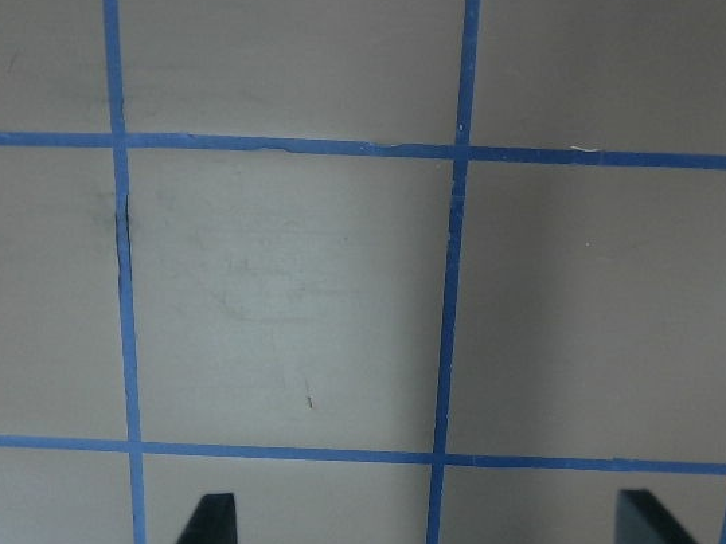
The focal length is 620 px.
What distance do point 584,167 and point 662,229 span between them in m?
0.074

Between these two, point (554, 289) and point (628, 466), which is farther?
point (628, 466)

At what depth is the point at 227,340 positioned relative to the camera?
1.552 ft

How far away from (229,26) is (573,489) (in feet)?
1.422

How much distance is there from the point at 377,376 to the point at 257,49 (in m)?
0.252

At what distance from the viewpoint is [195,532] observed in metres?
0.126

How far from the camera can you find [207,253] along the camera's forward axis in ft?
1.504

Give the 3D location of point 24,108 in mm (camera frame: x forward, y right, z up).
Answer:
(438, -235, 114)

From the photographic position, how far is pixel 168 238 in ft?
1.498

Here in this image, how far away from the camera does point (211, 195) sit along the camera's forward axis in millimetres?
449

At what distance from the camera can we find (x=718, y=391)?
1.546 ft

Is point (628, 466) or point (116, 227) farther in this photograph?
point (628, 466)

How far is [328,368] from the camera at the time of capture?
18.74 inches

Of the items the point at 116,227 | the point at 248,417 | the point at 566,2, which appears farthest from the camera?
the point at 248,417

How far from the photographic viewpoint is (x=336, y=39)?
0.423m

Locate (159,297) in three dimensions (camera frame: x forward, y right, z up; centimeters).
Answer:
(46.7, -15.2, -1.9)

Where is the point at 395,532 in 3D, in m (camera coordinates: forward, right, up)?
(0.506, 0.027, -0.214)

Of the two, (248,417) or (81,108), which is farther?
(248,417)

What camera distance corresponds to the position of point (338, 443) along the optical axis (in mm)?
490

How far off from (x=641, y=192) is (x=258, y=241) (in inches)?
10.91

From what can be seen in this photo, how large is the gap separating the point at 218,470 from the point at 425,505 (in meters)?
0.169

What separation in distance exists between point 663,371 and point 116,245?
0.421 meters

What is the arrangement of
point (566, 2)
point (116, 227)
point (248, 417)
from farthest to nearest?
point (248, 417) > point (116, 227) > point (566, 2)
